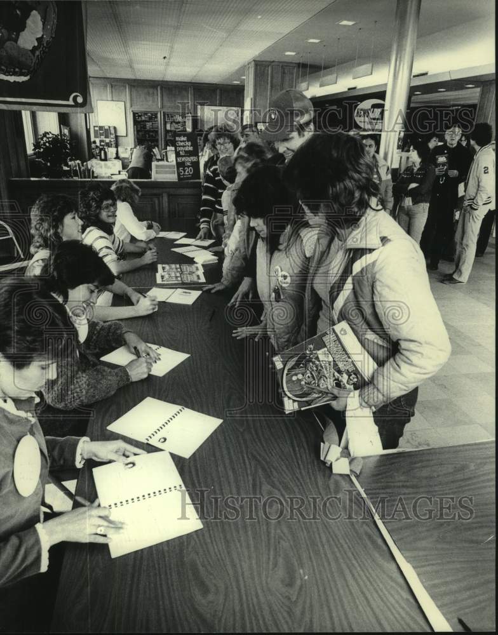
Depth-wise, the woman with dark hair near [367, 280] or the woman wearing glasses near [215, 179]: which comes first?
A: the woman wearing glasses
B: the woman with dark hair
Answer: B
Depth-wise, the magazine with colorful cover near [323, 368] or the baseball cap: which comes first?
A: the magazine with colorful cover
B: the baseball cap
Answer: A
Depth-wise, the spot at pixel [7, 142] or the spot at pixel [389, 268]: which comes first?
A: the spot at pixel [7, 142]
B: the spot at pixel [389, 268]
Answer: B
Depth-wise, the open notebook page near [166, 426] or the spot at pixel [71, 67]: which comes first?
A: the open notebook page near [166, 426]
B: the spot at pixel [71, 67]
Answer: A
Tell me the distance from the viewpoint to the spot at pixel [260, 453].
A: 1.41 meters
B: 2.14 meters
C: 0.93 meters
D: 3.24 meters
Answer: A
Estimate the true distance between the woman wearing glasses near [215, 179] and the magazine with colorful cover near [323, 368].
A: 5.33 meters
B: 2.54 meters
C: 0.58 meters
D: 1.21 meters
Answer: B
